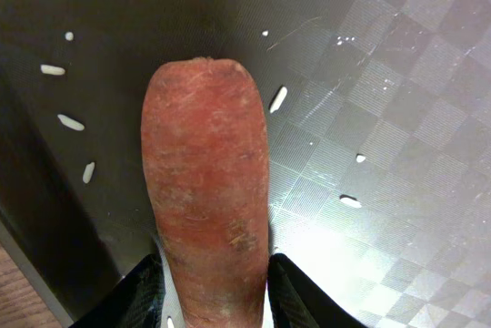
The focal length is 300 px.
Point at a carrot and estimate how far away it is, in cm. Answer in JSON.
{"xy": [205, 124], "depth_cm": 5.9}
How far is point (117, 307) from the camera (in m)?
0.061
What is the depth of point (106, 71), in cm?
7.4
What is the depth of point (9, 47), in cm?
7.1
